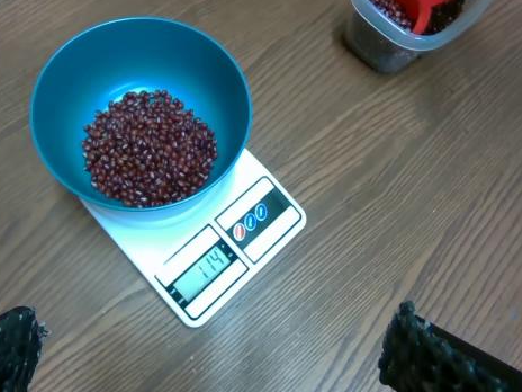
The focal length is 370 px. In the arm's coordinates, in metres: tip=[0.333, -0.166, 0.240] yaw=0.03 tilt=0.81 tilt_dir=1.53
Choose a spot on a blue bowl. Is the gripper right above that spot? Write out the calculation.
Blue bowl: at (59, 99)
Where the gripper would land: (197, 331)
Error right in the image ≈ -0.119 m
Error up in the image ≈ 0.178 m
Image right, in the arm's axes = (cos(yaw), sin(yaw)) = (cos(0.03), sin(0.03)) = (1.000, 0.030)
Image up, in the arm's axes = (-sin(yaw), cos(yaw)) = (-0.030, 1.000)
Move = error right · image right + error up · image up = -0.119 · (1.000, 0.030) + 0.178 · (-0.030, 1.000) = (-0.124, 0.174) m
New position = tip + move = (0.333, -0.166) + (-0.124, 0.174) = (0.209, 0.008) m
Length of the move = √((-0.124)² + 0.174²) = 0.214 m
Lined up (within 0.02 m)? 0.214 ≥ 0.02, so no
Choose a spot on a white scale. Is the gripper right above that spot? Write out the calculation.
White scale: at (219, 264)
Where the gripper would land: (197, 331)
Error right in the image ≈ 0.019 m
Error up in the image ≈ 0.056 m
Image right, in the arm's axes = (cos(yaw), sin(yaw)) = (cos(0.03), sin(0.03)) = (1.000, 0.030)
Image up, in the arm's axes = (-sin(yaw), cos(yaw)) = (-0.030, 1.000)
Move = error right · image right + error up · image up = 0.019 · (1.000, 0.030) + 0.056 · (-0.030, 1.000) = (0.017, 0.057) m
New position = tip + move = (0.333, -0.166) + (0.017, 0.057) = (0.350, -0.109) m
Length of the move = √(0.017² + 0.057²) = 0.059 m
Lined up (within 0.02 m)? 0.059 ≥ 0.02, so no
